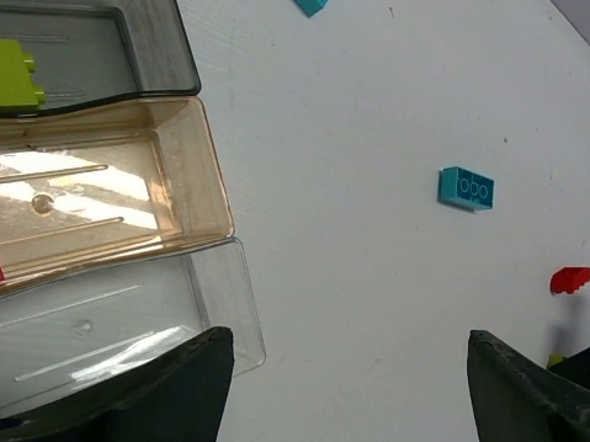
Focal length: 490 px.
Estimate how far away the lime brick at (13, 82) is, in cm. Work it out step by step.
True size ≈ 3.3 cm
Endpoints: (13, 40), (13, 108)
Apparent size = 108 − 40 = 68 px
Distance = focal length × true size ÷ apparent size = 490 × 3.3 ÷ 68 = 23.8 cm
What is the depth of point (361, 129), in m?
0.42
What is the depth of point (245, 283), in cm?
35.2
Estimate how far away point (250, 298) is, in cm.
35.5
